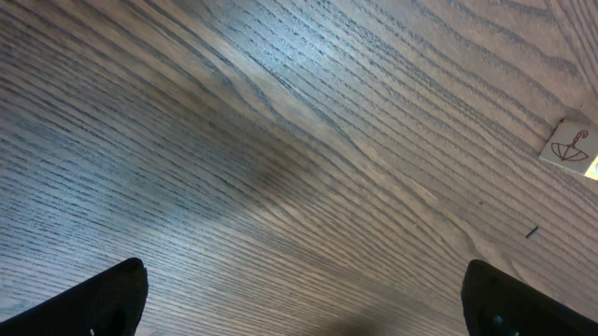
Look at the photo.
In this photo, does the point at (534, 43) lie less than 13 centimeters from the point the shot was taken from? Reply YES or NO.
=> NO
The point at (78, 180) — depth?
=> About 13.5 centimeters
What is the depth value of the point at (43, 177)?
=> About 13.1 centimeters
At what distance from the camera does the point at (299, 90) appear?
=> About 14.8 centimeters
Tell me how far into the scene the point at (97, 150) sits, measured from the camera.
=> About 13.3 centimeters
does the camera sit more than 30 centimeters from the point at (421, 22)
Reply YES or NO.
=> NO
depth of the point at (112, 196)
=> About 14.2 centimeters
